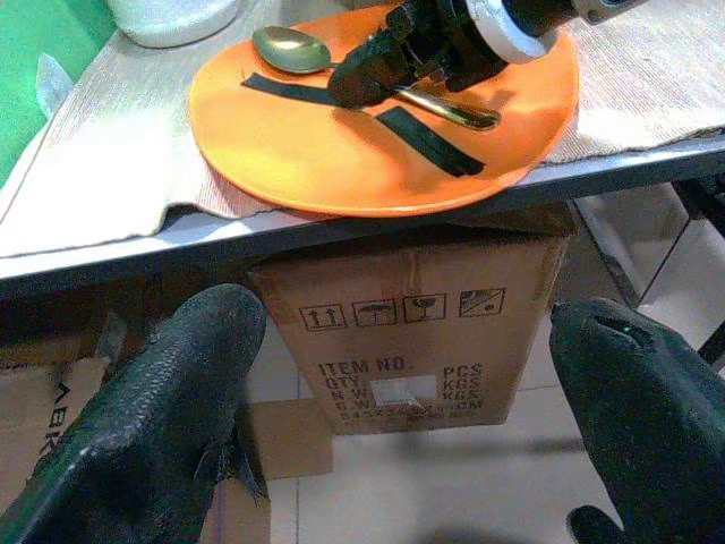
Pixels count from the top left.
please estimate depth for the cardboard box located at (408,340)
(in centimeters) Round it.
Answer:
57 centimeters
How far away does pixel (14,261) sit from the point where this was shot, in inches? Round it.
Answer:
10 inches
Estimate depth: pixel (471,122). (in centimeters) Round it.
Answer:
25 centimeters
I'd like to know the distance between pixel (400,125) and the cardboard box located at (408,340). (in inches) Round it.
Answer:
14 inches
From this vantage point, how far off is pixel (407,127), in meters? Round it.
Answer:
0.26 meters
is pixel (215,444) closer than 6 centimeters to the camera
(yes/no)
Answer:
no
